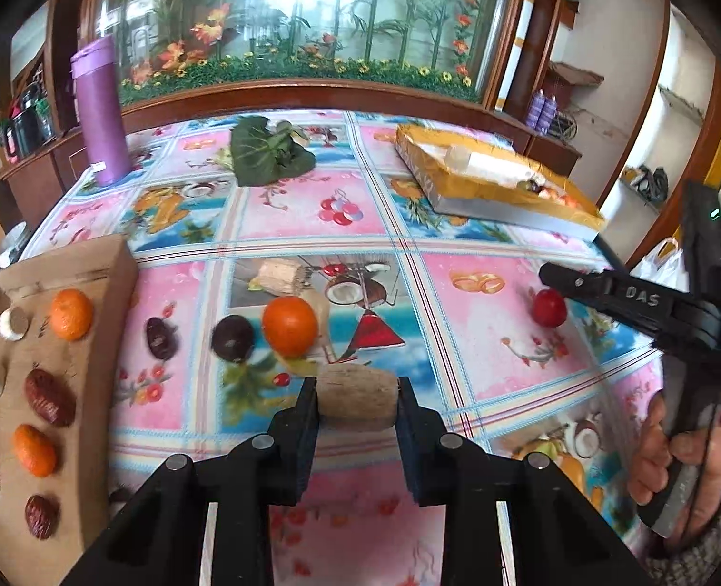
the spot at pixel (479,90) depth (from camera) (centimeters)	107
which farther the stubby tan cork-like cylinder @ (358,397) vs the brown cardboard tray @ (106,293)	brown cardboard tray
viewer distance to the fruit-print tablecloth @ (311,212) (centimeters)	26
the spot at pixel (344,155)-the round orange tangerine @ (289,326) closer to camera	round orange tangerine @ (289,326)
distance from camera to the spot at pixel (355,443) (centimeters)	13
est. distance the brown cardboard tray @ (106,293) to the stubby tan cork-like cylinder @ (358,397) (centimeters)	16
